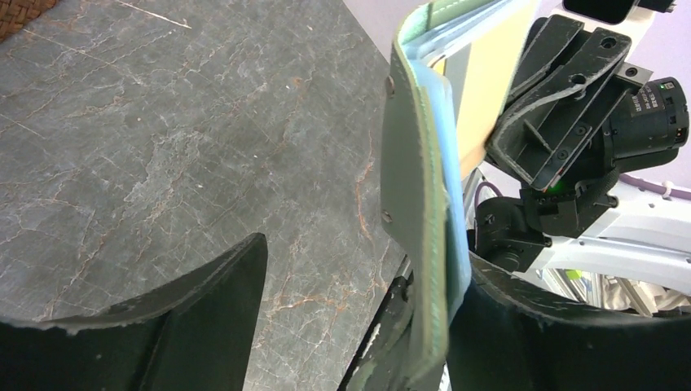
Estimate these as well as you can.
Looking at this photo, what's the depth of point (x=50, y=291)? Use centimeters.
about 22.1 centimeters

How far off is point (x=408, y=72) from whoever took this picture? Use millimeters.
about 92 millimeters

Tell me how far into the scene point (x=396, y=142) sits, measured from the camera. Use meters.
about 0.101 meters

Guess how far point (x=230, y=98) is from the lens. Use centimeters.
about 37.5 centimeters

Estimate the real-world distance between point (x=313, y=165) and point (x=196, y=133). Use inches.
about 5.3 inches

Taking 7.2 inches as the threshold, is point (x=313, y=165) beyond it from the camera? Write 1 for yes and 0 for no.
1

